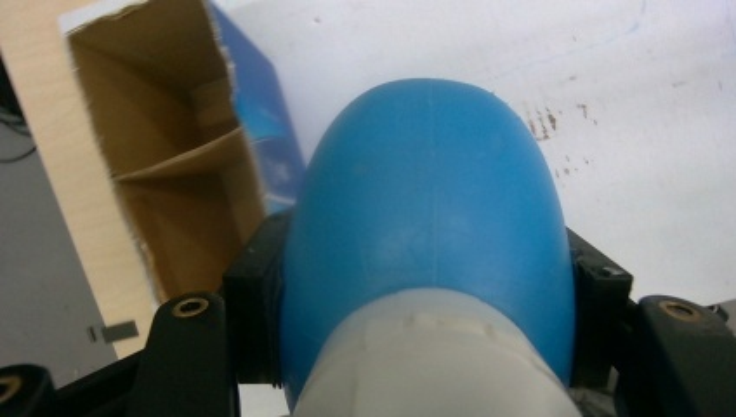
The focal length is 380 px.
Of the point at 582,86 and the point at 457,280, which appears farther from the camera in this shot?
the point at 582,86

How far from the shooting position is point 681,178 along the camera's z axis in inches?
15.46

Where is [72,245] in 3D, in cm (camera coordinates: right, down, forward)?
(-89.0, 11.1, 112.2)

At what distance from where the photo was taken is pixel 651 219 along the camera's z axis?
399mm

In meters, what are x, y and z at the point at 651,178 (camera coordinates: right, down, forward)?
(0.299, -0.033, 0.394)

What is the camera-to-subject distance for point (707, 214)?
0.40 meters

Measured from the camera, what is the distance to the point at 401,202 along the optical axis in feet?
0.24

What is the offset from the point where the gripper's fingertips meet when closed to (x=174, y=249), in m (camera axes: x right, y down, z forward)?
(-0.160, 0.024, 0.178)

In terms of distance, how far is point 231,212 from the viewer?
1.343 ft

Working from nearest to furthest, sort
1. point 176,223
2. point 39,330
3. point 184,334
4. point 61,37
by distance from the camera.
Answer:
1. point 184,334
2. point 176,223
3. point 61,37
4. point 39,330

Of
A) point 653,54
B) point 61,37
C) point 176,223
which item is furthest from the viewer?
point 61,37

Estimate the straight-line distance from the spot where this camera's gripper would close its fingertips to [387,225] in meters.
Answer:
0.04

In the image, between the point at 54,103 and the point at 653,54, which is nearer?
the point at 653,54

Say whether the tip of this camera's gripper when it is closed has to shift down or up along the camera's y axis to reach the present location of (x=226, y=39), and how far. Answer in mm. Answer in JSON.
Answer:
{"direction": "up", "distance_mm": 128}

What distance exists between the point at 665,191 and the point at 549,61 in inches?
7.29

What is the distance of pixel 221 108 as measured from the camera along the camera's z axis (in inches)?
15.82

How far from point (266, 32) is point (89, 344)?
4.026ft

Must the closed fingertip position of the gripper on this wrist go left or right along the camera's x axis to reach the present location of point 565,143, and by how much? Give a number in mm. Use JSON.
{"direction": "right", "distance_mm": 198}

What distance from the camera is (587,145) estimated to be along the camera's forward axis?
0.39m

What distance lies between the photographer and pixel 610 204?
0.40m

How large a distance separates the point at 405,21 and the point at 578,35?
17.9cm

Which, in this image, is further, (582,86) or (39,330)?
(39,330)

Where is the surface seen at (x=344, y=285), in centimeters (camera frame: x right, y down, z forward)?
(-0.4, 1.4, 6.9)

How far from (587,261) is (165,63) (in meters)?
0.37

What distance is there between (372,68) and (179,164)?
22.0cm

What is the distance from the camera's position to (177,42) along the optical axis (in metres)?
0.31

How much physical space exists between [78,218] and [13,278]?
3.432ft
